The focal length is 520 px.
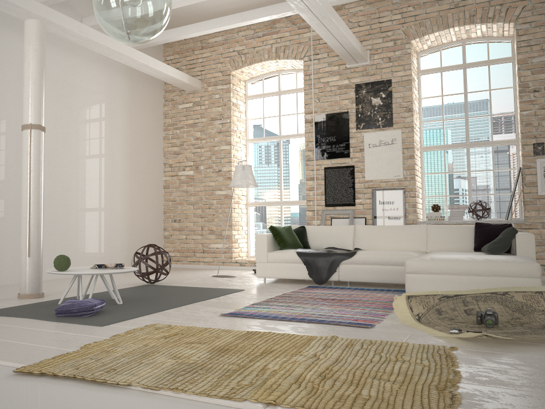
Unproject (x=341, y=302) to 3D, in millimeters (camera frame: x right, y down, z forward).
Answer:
(670, 971, 5340)

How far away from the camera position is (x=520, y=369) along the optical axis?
2915 millimetres

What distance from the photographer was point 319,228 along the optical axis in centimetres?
780

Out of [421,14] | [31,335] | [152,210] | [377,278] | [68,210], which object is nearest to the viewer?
[31,335]

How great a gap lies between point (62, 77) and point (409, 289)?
5954mm

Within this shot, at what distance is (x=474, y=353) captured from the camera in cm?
325

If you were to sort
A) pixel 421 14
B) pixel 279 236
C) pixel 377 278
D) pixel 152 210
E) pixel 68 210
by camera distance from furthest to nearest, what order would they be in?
pixel 152 210, pixel 421 14, pixel 68 210, pixel 279 236, pixel 377 278

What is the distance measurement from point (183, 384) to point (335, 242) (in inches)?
211

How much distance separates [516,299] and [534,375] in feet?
6.32

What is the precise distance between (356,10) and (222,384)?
7.93m

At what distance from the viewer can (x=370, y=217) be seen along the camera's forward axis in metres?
8.82

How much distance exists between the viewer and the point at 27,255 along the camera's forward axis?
5381 millimetres

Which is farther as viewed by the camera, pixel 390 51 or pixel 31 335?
pixel 390 51

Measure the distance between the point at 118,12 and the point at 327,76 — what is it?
653cm

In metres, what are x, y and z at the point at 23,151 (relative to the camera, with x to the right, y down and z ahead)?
(-2.73, -0.58, 5.45)

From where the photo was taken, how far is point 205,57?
1013 centimetres

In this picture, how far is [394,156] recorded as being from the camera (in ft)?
28.5

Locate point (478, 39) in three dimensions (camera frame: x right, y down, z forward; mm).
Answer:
(3293, -2672, 8936)

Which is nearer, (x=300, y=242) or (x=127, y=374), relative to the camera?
(x=127, y=374)

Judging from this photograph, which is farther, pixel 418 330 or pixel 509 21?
pixel 509 21

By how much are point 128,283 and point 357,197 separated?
4045 mm

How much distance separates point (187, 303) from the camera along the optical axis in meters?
5.13

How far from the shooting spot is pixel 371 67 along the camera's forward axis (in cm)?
891
